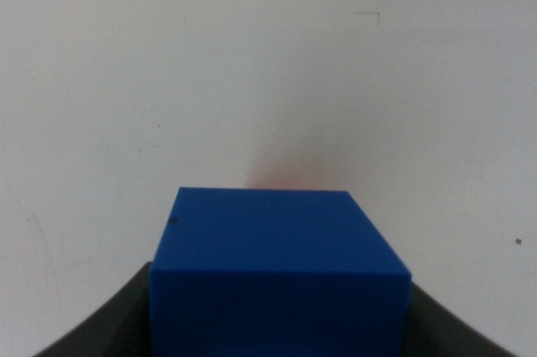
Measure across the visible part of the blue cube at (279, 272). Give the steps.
Physical span ≈ 5.6 cm
Endpoints: (150, 272), (408, 272)
Apparent span = 408 − 150 = 258 px
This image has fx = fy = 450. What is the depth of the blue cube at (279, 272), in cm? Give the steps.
Distance from the camera = focal length × physical span / apparent span = 450 × 5.6 / 258 = 9.8 cm
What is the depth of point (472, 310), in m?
0.269
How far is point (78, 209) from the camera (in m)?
0.268
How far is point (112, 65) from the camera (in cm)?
26.6
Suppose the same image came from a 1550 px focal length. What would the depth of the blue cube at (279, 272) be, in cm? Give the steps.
Distance from the camera = focal length × physical span / apparent span = 1550 × 5.6 / 258 = 33.6 cm
